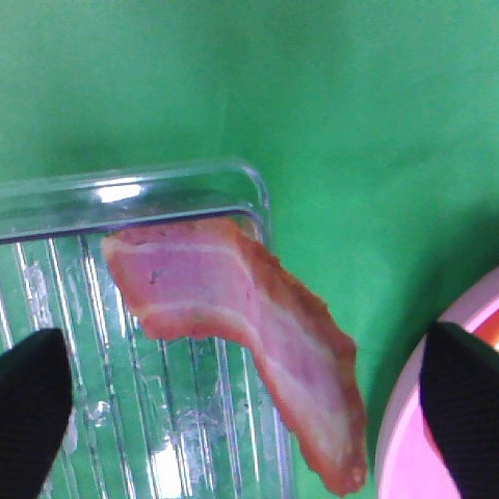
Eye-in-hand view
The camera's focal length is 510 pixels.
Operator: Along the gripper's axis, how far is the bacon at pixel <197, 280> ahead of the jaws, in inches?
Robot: ~2.6 in
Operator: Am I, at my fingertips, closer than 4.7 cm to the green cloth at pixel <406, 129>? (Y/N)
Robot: N
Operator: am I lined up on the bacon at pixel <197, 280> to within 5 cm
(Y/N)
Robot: Y
